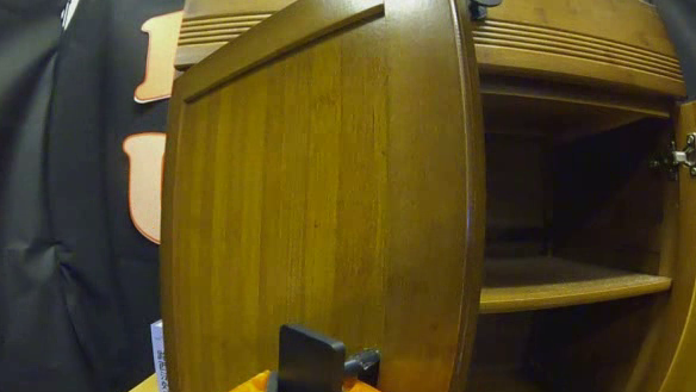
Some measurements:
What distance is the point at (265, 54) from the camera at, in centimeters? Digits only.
22.2
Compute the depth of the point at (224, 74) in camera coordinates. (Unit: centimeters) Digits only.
25.7
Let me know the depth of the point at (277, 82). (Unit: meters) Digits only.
0.217
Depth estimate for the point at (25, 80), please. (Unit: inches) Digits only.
29.4
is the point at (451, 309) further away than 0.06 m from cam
Yes
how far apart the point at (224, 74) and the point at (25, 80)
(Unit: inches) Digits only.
38.9
